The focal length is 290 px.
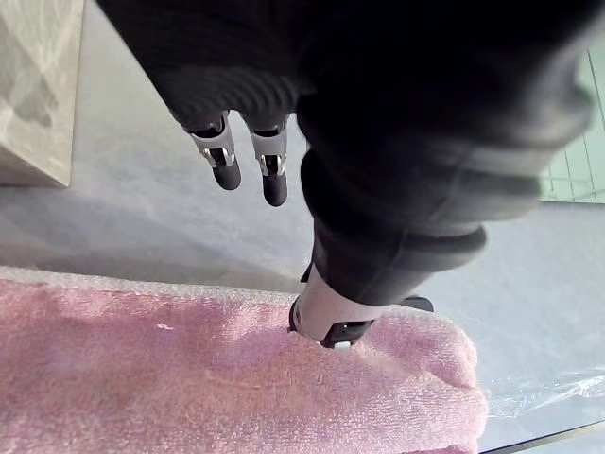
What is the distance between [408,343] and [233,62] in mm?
185

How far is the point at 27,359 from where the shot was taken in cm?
13.8

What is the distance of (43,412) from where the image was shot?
128 mm

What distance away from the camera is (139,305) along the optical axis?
15.9 centimetres

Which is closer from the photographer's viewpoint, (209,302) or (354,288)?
(354,288)

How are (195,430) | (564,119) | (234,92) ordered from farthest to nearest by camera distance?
(195,430) → (234,92) → (564,119)

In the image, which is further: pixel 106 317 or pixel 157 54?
pixel 106 317

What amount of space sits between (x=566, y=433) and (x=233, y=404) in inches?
10.13

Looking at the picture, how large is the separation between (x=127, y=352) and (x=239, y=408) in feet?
0.220

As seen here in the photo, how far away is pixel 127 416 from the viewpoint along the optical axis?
13.5 cm

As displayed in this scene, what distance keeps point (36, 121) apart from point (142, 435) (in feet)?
0.489

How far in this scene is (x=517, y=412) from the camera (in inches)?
8.28

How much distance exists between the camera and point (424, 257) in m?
0.061

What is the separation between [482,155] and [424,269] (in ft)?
0.088

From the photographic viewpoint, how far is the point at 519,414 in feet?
0.691

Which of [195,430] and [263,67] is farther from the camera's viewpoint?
[195,430]

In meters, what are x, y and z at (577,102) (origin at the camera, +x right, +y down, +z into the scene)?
(0.046, -0.023, 0.050)

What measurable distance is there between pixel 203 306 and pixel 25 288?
8.6 cm

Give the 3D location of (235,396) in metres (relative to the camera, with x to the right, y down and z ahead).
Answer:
(-0.041, 0.087, 0.154)

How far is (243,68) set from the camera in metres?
0.063

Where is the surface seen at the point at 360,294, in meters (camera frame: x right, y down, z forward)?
(0.013, 0.016, 0.076)

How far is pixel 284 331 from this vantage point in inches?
6.90

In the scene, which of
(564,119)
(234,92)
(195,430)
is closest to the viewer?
(564,119)
